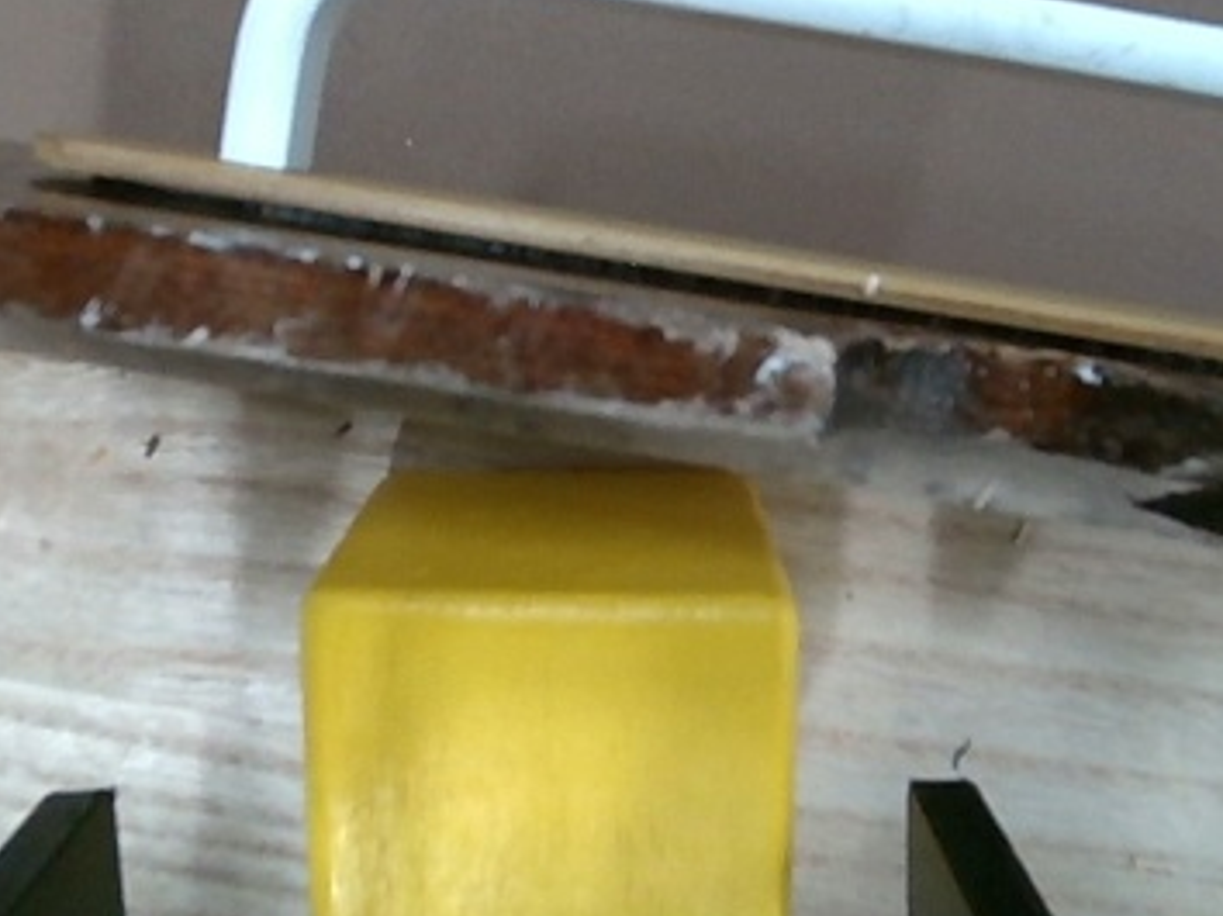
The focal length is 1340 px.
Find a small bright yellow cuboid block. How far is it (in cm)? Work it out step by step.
Location: (544, 655)
Edges: (309, 760), (792, 760)
Apparent span = 792 - 309 = 483 px
Real span ~ 4.7 cm
Depth = focal length * real span / apparent span = 1340 * 4.7 / 483 = 13.0 cm
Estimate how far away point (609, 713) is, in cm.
12.7
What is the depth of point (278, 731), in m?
0.182
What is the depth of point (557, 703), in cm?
12.7
